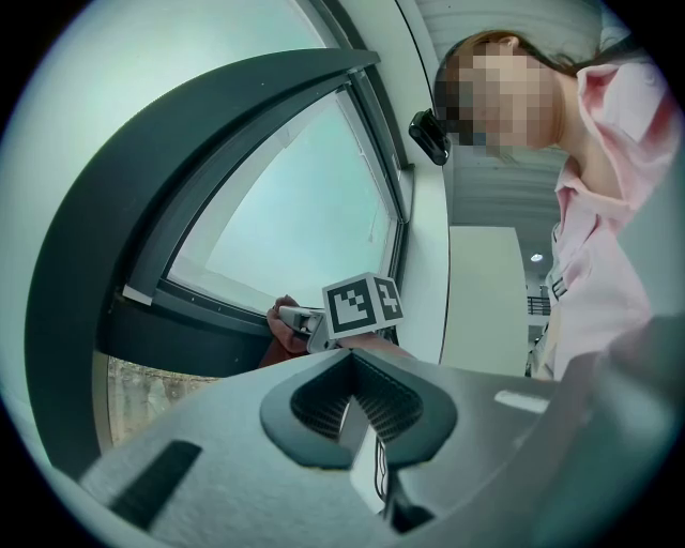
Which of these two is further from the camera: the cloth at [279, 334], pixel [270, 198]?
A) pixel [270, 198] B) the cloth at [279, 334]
A
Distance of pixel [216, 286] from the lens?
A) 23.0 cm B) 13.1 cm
A
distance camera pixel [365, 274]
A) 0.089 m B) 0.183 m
B
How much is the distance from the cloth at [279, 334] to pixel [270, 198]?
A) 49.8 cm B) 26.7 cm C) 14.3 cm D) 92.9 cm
B
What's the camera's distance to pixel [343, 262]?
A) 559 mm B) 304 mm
A
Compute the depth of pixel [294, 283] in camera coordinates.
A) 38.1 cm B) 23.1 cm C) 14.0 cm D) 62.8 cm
A
